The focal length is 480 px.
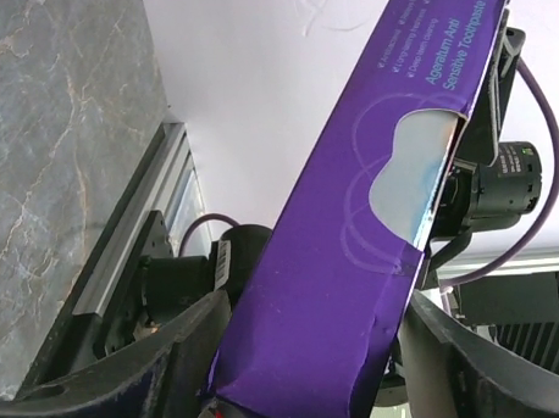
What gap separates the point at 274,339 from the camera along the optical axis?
11.2 cm

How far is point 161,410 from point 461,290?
39.23 inches

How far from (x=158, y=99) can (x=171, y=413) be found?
553 mm

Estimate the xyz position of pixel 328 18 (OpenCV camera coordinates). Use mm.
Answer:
(63, -239, 615)

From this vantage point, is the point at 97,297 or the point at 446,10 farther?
the point at 97,297

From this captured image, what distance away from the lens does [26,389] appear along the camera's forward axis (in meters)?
0.293

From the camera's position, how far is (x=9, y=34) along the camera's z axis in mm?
309

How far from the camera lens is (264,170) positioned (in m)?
0.740

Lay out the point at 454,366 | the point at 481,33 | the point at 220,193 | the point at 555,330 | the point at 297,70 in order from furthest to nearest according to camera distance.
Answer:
1. the point at 555,330
2. the point at 220,193
3. the point at 297,70
4. the point at 481,33
5. the point at 454,366

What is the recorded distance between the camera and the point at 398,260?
12.0cm

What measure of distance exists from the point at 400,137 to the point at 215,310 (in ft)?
0.237

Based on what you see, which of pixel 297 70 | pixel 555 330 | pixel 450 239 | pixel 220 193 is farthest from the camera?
pixel 555 330

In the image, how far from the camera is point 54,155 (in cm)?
34.7

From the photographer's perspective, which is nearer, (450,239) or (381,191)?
(381,191)

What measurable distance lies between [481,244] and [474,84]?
27.47 inches

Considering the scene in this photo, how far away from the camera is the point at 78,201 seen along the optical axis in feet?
1.236

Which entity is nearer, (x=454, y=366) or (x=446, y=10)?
(x=454, y=366)

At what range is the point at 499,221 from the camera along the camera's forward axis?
360 mm

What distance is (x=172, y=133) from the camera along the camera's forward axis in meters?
0.674

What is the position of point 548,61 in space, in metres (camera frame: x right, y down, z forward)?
(0.364, -0.201, 0.631)

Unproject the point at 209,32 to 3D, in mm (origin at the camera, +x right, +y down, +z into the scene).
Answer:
(-86, -220, 621)

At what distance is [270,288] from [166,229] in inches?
17.88

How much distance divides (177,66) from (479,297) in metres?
0.744
